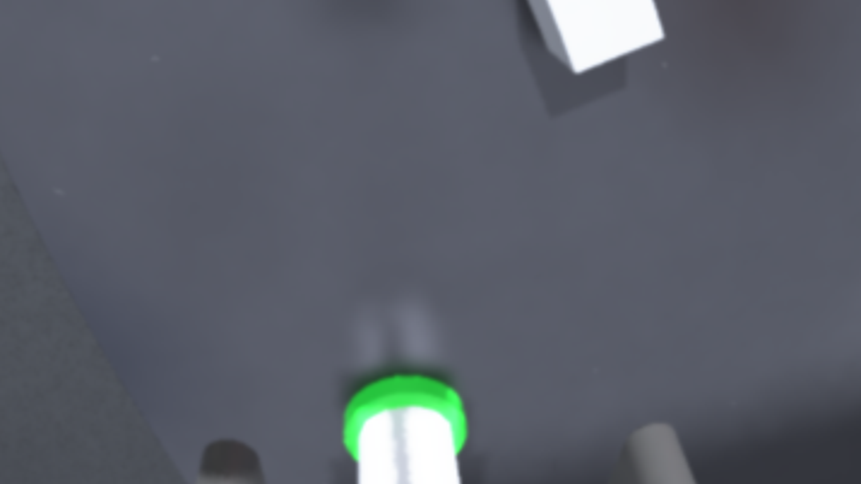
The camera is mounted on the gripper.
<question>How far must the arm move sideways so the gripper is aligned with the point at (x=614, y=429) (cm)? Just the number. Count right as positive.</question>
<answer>18.9</answer>
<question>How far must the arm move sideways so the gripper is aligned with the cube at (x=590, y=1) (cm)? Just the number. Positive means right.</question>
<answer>8.5</answer>
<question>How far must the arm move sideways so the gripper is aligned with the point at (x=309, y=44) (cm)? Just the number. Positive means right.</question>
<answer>-4.5</answer>
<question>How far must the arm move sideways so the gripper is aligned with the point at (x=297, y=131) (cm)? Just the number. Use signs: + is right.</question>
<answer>-5.4</answer>
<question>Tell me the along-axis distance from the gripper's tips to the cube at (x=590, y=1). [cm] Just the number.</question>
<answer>21.1</answer>
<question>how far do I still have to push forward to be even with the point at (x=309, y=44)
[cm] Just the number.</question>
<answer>25.5</answer>
